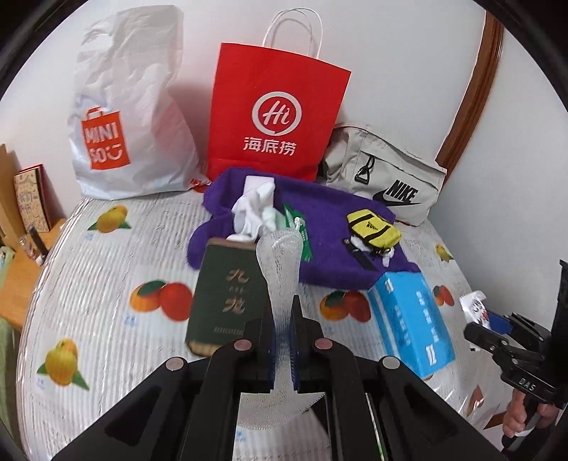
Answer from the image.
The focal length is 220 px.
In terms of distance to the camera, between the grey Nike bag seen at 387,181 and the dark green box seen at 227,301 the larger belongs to the grey Nike bag.
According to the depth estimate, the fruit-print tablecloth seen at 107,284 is 216 millimetres from the camera.
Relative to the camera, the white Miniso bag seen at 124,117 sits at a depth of 195 millimetres.
